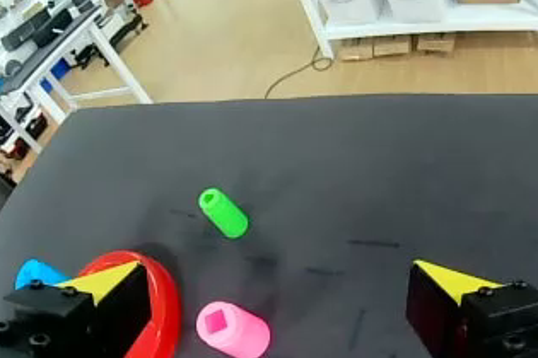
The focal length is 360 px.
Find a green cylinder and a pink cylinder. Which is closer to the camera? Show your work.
Green cylinder: at (226, 213), depth ≈ 32.7 cm
Pink cylinder: at (233, 331), depth ≈ 22.6 cm
Depths: 22.6 < 32.7
Answer: pink cylinder
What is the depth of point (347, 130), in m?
0.389
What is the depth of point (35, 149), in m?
2.718
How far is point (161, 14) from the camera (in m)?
3.456
